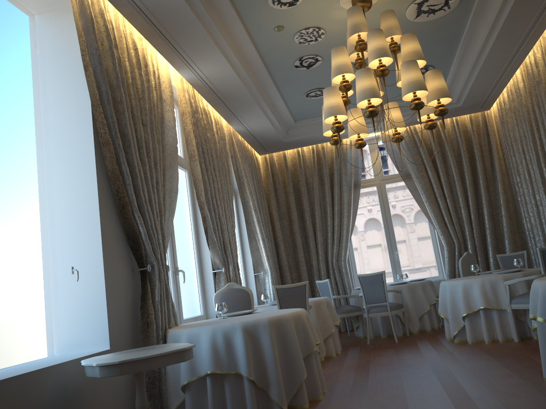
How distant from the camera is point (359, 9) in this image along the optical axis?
5.26 metres

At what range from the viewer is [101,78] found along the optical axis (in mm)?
4428

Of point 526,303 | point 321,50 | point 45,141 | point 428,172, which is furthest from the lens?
point 428,172

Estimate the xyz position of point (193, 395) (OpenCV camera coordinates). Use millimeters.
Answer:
(-698, 1679, 4141)

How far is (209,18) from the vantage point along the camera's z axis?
5272mm

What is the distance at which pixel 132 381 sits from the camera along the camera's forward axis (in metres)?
4.28

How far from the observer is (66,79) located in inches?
177

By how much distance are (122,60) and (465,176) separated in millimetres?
7312

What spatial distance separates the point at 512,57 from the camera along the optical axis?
289 inches

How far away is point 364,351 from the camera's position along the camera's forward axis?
6.84 meters

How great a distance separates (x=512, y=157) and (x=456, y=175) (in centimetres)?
108

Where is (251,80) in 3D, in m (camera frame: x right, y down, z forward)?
(-0.31, -1.85, 7.06)

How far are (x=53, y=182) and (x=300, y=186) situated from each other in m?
6.58

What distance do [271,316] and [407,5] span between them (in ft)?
13.9

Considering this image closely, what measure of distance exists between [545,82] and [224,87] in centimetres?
488

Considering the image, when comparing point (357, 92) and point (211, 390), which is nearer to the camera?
point (211, 390)

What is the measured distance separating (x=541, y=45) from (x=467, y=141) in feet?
10.3

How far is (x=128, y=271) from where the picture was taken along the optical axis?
14.9 ft

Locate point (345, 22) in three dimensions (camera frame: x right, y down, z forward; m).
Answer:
(0.94, -2.37, 6.14)

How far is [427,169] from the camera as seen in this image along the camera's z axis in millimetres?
9875

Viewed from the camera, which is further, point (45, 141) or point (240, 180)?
point (240, 180)

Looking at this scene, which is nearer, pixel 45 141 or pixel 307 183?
pixel 45 141

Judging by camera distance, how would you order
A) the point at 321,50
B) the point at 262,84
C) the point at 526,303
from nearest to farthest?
the point at 526,303 < the point at 321,50 < the point at 262,84
